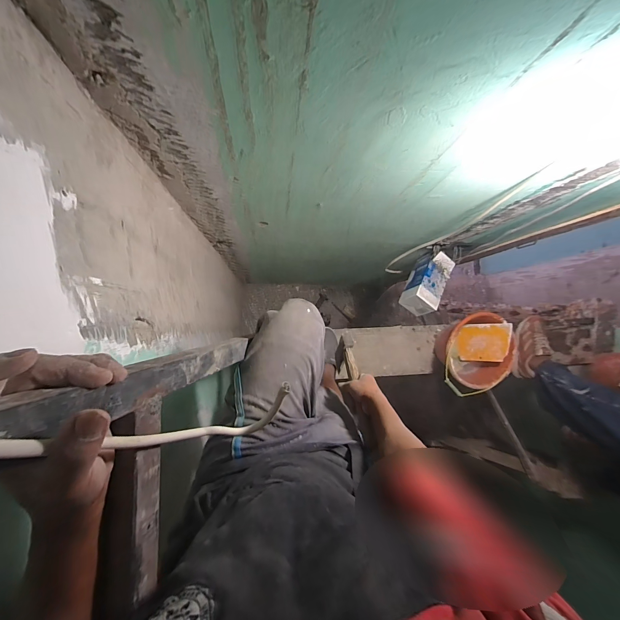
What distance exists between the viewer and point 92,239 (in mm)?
397

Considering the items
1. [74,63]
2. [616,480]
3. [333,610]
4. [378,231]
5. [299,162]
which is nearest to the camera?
[333,610]

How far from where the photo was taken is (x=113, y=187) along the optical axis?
452 mm

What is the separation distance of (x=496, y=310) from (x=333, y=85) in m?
2.085

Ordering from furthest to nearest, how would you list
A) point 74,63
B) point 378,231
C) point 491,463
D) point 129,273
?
point 491,463
point 378,231
point 129,273
point 74,63

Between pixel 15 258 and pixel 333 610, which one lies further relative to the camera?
pixel 15 258

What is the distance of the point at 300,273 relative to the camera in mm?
2371

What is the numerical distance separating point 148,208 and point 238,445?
46.6 cm

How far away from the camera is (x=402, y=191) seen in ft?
2.288

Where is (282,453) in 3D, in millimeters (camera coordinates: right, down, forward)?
(-46, 241, 505)

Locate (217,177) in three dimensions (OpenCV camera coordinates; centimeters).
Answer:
(-19.2, -27.6, 62.6)

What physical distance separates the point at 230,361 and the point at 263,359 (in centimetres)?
6.8

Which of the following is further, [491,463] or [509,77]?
[491,463]

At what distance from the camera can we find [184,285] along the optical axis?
830 mm

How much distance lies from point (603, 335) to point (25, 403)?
2.384m

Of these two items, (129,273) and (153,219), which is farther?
(153,219)

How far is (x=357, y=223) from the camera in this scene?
2.967ft

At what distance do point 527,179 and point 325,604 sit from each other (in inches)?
29.68

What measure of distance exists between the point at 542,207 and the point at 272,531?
945mm

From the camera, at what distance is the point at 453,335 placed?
1209mm

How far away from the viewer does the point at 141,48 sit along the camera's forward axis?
13.07 inches

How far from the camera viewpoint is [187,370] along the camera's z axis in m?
0.361

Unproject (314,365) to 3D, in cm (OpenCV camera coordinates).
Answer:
(0.9, 10.7, 57.9)
